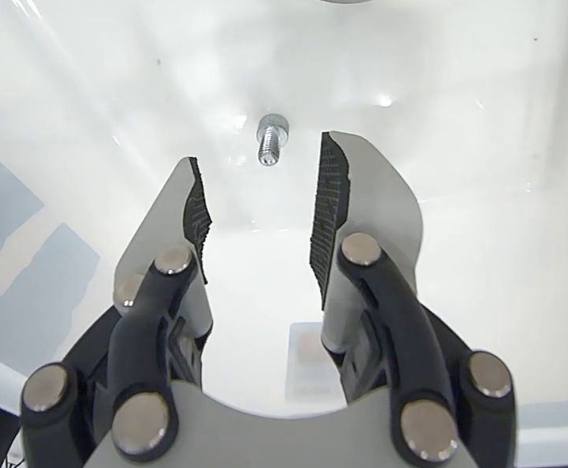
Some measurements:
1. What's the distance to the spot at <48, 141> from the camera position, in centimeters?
That's 16.7 centimeters.
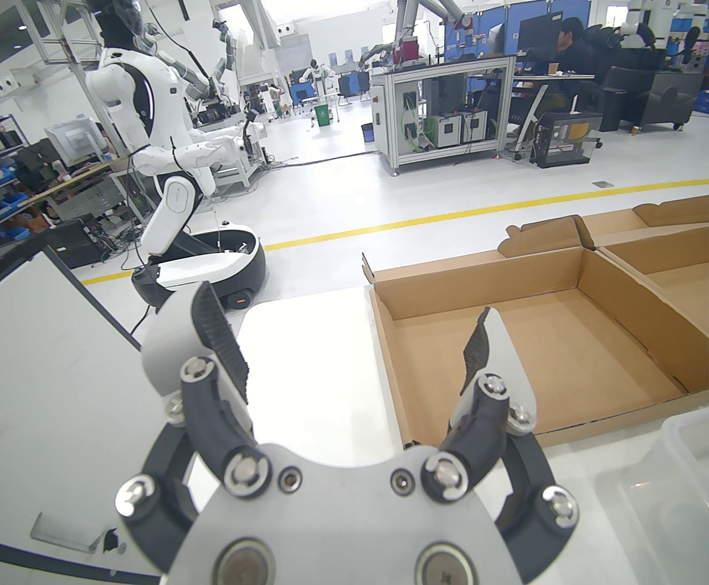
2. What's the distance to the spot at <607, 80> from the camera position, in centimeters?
That's 217.8 centimeters.
